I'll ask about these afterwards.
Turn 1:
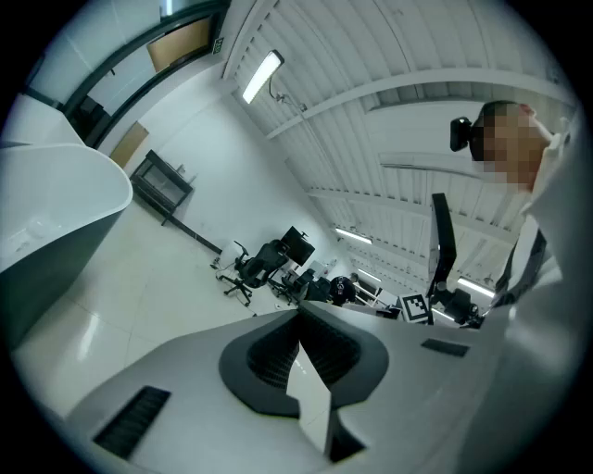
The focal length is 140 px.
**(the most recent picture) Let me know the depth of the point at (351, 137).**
About 1.73 meters from the camera.

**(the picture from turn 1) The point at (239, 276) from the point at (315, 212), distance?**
About 2.84 meters.

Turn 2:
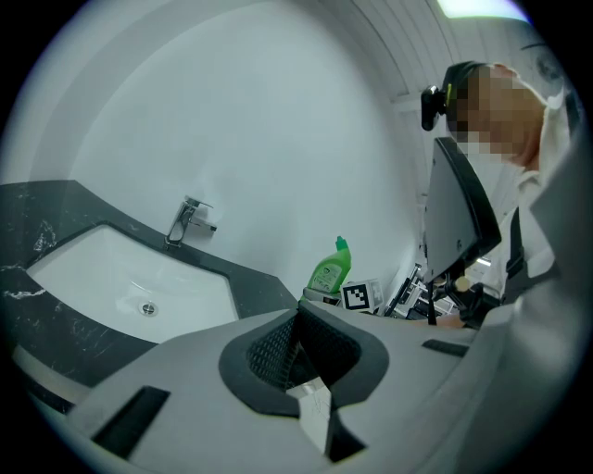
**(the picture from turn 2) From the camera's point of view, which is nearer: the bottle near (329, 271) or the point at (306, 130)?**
Should be the bottle near (329, 271).

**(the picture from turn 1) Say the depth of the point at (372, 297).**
It's about 5.02 meters away.

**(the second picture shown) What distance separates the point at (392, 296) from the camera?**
Depth: 2.74 meters.

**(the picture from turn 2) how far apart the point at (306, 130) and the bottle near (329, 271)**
Around 0.64 meters, point to point.

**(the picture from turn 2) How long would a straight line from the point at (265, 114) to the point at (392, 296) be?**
Somewhere around 3.79 meters.

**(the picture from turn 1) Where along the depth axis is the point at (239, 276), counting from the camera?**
About 2.51 meters from the camera.

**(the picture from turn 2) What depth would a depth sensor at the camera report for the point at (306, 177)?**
About 0.66 meters from the camera.

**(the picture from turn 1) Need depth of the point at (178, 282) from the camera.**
Depth: 1.22 meters.

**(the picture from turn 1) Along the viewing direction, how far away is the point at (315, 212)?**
About 4.26 meters from the camera.

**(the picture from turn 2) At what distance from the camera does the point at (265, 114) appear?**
About 0.46 meters.

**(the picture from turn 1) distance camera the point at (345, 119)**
The depth is 1.53 meters.

